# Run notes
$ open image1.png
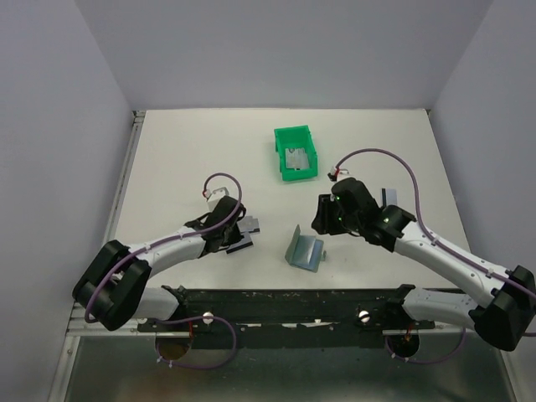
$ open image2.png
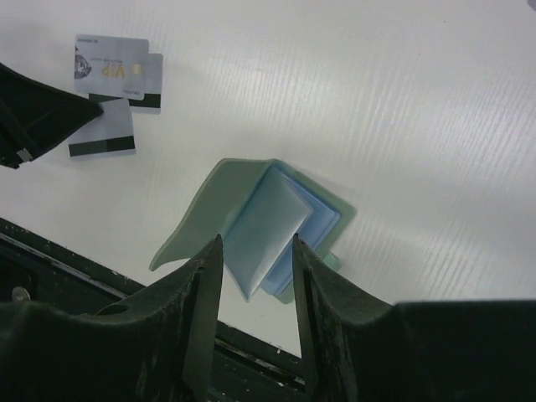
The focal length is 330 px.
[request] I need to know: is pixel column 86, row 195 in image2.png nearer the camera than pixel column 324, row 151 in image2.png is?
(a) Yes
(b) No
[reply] (b) No
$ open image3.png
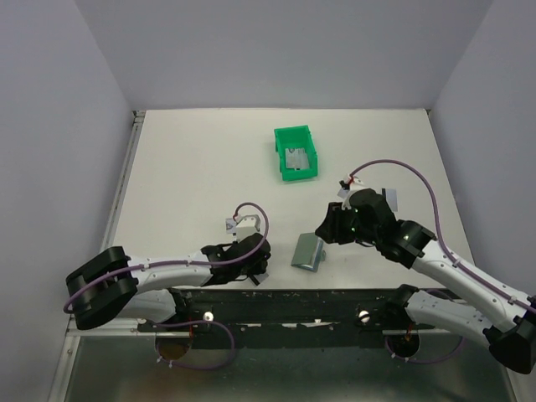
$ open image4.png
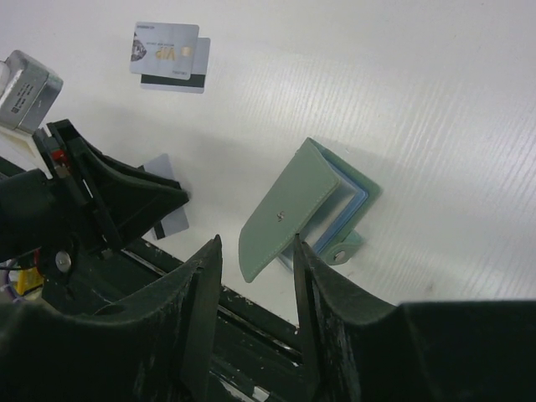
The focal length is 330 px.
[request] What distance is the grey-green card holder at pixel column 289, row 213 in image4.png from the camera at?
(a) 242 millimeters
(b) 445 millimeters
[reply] (a) 242 millimeters
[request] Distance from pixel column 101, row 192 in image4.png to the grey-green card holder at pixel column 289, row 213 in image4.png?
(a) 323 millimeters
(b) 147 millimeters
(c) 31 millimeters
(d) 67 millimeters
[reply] (b) 147 millimeters
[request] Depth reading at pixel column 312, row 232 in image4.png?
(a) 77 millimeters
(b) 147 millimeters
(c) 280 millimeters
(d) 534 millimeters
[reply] (c) 280 millimeters
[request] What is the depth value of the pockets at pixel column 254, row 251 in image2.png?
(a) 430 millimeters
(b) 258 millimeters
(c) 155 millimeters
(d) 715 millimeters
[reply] (b) 258 millimeters
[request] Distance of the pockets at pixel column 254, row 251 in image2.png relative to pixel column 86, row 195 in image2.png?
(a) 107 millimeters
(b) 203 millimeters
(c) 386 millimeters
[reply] (b) 203 millimeters
